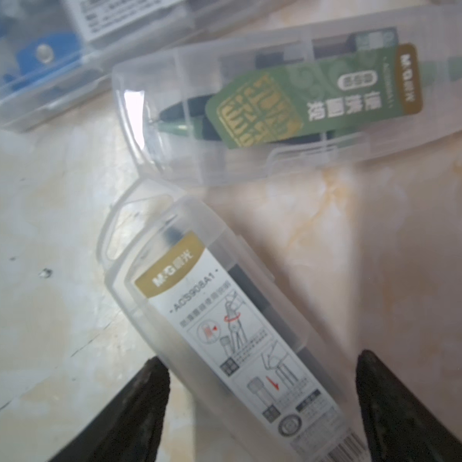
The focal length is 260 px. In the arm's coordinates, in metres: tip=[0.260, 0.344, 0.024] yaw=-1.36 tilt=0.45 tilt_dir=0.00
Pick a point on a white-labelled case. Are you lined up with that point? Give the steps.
White-labelled case: pixel (222, 320)
Where the gripper would land: (264, 370)
Error right in the image ≈ -0.015 m
Error up in the image ≈ 0.023 m
Image right, in the arm's axes = (cos(yaw), sin(yaw)) = (cos(-1.36), sin(-1.36)) = (0.209, -0.978)
Image up, in the arm's axes = (-sin(yaw), cos(yaw)) = (0.978, 0.209)
Move = error right × image right + error up × image up = -0.015 × (0.209, -0.978) + 0.023 × (0.978, 0.209) = (0.019, 0.019) m
Goal = tip + move = (0.260, 0.344) + (0.019, 0.019) = (0.279, 0.363) m
Length of the move = √(0.019² + 0.019²) = 0.027 m
Lined up (within 0.02 m)? 0.027 ≥ 0.02, so no
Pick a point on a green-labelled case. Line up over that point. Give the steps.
Green-labelled case: pixel (302, 100)
Where the gripper would land: (264, 370)
Error right in the image ≈ 0.012 m
Error up in the image ≈ 0.090 m
Image right, in the arm's axes = (cos(yaw), sin(yaw)) = (cos(-1.36), sin(-1.36)) = (0.209, -0.978)
Image up, in the arm's axes = (-sin(yaw), cos(yaw)) = (0.978, 0.209)
Move = error right × image right + error up × image up = 0.012 × (0.209, -0.978) + 0.090 × (0.978, 0.209) = (0.091, 0.007) m
Goal = tip + move = (0.260, 0.344) + (0.091, 0.007) = (0.351, 0.351) m
Length of the move = √(0.091² + 0.007²) = 0.091 m
Lined up before the move (within 0.02 m)? 0.091 ≥ 0.02, so no
